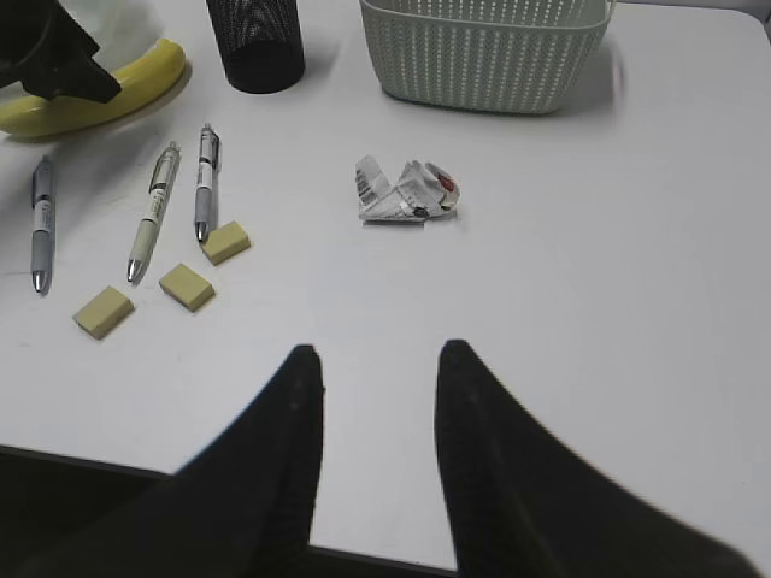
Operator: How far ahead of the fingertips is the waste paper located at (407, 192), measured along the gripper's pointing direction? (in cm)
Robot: About 32 cm
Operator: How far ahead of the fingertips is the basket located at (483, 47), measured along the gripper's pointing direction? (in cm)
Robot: About 38 cm
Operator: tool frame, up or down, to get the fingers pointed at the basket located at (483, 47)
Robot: Up
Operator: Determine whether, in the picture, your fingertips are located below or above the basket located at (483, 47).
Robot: Below
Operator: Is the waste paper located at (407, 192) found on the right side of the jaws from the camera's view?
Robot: Yes
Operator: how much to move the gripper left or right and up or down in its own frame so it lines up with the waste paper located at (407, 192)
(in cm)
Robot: 2 cm to the right and 6 cm down
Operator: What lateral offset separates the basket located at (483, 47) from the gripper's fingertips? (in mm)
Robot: 85 mm to the right
